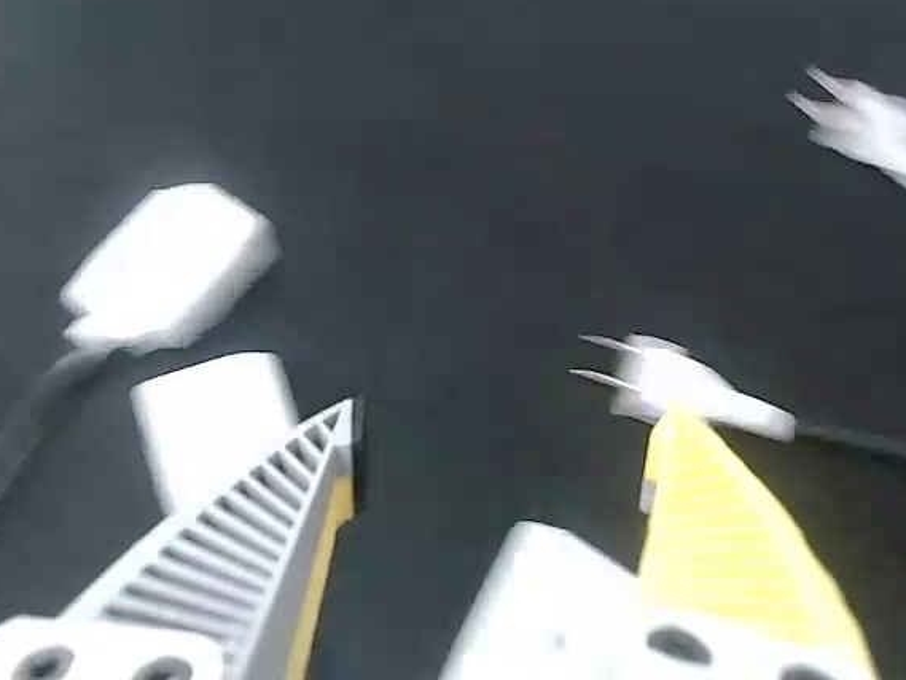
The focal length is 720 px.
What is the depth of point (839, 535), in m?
0.209
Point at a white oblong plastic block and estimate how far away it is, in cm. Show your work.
Position in the image: (191, 249)
Edges: (115, 229), (215, 322)
Size in pixels = √((215 - 115)² + (322 - 229)²) = 137 px
Physical size ≈ 4.4 cm
Distance = focal length × physical size / size in pixels = 720 × 4.4 / 137 = 23.1 cm
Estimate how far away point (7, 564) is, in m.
0.203
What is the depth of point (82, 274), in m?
0.254
